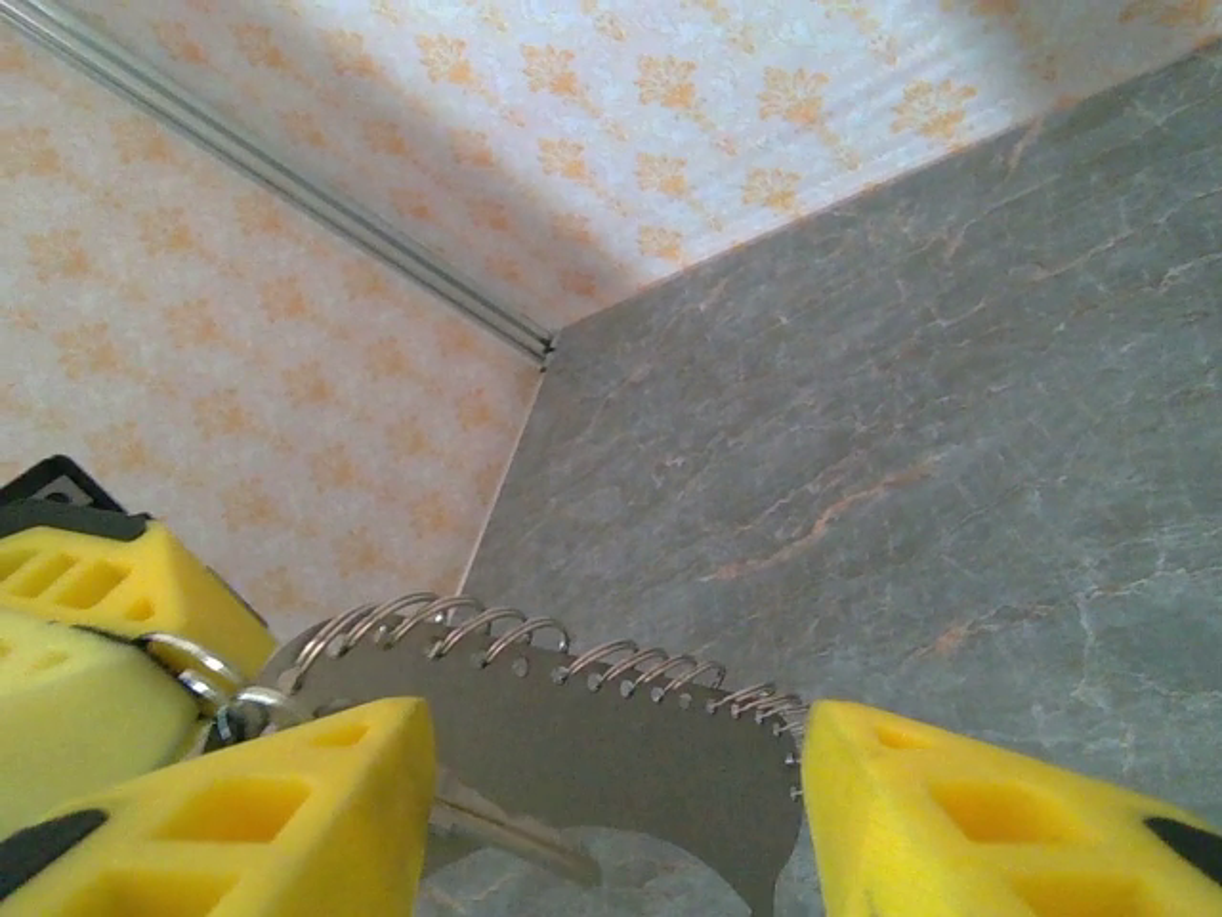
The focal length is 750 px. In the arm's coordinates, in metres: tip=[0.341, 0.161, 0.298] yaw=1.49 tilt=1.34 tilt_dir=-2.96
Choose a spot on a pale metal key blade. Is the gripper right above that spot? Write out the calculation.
Pale metal key blade: pixel (468, 812)
Where the gripper would land: below the image
Offset right in the image ~ -0.045 m
Offset up in the image ~ 0.003 m
Image right, in the arm's axes = (cos(yaw), sin(yaw)) = (cos(1.49), sin(1.49)) = (0.081, 0.997)
Image up, in the arm's axes = (-sin(yaw), cos(yaw)) = (-0.997, 0.081)
Move = offset right * image right + offset up * image up = -0.045 * (0.081, 0.997) + 0.003 * (-0.997, 0.081) = (-0.007, -0.045) m
New position = tip + move = (0.341, 0.161) + (-0.007, -0.045) = (0.334, 0.116) m
Length of the move = sqrt((-0.007)**2 + (-0.045)**2) = 0.046 m
Lined up (within 0.02 m)? 0.046 >= 0.02, so no
